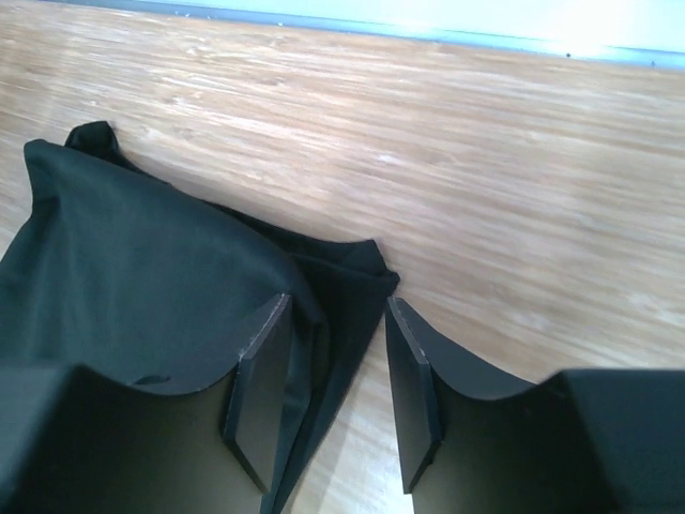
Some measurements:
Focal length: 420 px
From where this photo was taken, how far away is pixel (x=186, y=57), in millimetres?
Its depth is about 246 millimetres.

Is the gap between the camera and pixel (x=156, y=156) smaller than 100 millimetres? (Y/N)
N

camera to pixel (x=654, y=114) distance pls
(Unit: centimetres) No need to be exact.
I'd say 15 centimetres.

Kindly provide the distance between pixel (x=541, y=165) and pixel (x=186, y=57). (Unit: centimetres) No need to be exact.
Just about 21 centimetres.

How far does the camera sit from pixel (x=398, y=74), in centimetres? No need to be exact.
Somewhere near 19 centimetres.

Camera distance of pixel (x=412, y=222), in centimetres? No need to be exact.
The camera is 18 centimetres from pixel (x=412, y=222).

